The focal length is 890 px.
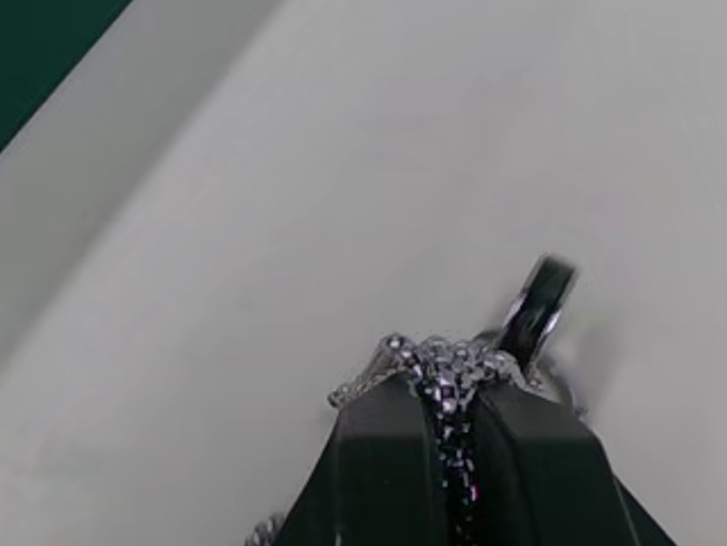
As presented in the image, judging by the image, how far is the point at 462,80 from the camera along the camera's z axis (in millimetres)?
155

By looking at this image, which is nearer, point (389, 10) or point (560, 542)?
point (560, 542)

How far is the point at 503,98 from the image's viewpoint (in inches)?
6.01

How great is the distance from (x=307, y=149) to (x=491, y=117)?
1.23 inches

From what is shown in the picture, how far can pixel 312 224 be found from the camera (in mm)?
140

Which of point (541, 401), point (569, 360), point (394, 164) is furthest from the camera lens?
point (394, 164)

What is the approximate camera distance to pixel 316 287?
13.4 cm

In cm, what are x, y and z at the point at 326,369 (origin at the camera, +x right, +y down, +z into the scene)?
(-0.5, 1.4, 12.6)

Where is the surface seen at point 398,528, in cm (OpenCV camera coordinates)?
(0.3, 2.0, 6.7)

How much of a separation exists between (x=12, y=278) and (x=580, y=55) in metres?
0.101

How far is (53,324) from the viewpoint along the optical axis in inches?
5.19

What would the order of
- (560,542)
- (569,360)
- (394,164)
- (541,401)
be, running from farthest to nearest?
(394,164), (569,360), (541,401), (560,542)

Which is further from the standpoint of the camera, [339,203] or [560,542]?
[339,203]

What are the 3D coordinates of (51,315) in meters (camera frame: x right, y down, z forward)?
(-0.047, 0.006, 0.132)

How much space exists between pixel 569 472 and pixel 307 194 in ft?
0.263

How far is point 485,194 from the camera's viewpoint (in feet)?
0.465

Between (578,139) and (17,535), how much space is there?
0.103 metres

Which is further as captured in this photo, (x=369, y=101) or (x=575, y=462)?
(x=369, y=101)

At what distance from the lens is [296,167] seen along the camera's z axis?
0.146 m

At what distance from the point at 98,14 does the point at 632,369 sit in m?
0.108

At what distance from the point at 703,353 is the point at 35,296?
99 millimetres

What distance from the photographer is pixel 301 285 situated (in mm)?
134

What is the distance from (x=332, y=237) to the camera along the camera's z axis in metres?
0.139
